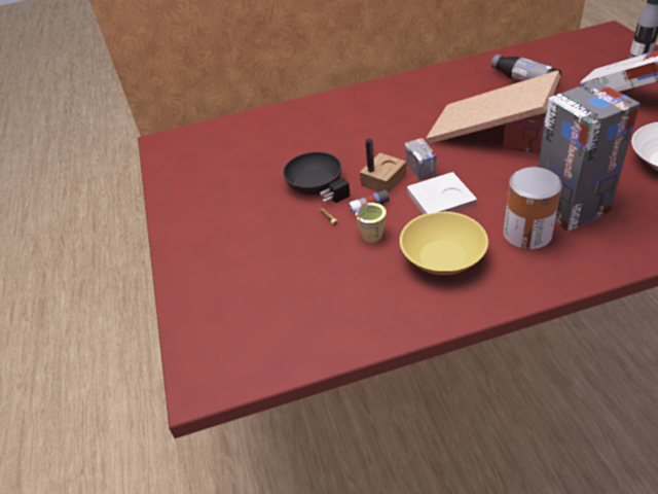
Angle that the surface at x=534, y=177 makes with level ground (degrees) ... 0°
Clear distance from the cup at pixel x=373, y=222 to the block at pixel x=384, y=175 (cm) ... 8.6 cm
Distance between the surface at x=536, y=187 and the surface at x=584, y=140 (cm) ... 9.1 cm
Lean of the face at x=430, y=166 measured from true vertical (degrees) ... 0°
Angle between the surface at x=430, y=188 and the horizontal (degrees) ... 0°
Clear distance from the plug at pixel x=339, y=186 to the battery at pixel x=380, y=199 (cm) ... 2.7 cm
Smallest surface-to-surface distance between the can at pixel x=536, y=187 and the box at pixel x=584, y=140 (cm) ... 2.0 cm
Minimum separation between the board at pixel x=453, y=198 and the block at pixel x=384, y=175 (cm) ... 2.8 cm
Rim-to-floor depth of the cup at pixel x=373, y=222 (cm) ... 4.5 cm
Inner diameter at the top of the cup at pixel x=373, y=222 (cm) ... 3.9 cm
